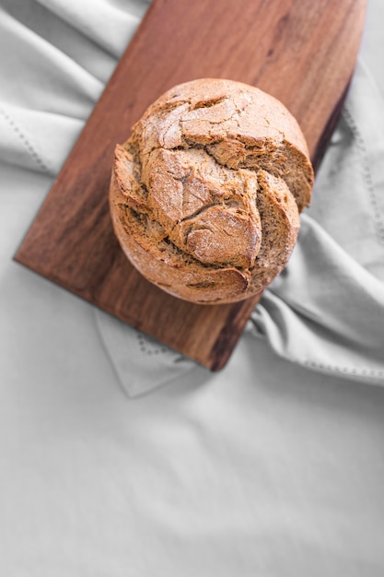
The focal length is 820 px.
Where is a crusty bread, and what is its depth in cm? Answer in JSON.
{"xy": [211, 191], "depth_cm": 64.7}
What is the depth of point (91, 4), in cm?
79.0
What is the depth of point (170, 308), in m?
0.789
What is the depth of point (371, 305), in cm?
80.3
